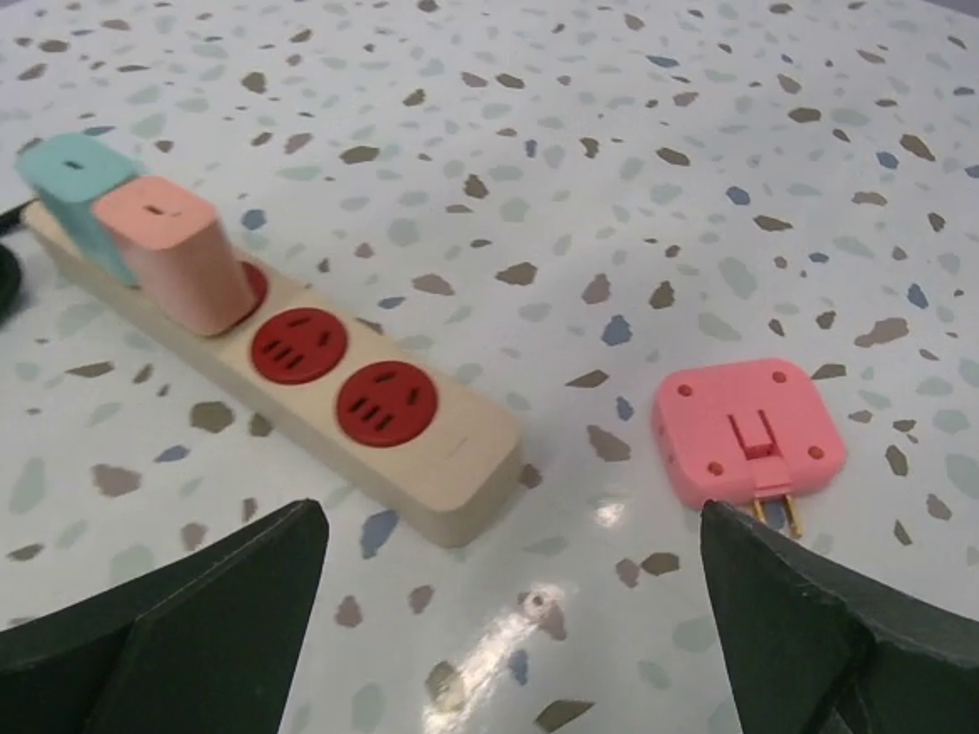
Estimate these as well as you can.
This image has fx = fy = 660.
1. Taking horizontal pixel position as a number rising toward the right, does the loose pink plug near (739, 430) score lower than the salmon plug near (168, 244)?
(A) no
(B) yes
(A)
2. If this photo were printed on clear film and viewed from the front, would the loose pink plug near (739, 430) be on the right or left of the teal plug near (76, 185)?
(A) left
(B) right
(B)
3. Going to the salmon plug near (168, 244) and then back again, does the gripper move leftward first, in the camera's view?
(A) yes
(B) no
(A)
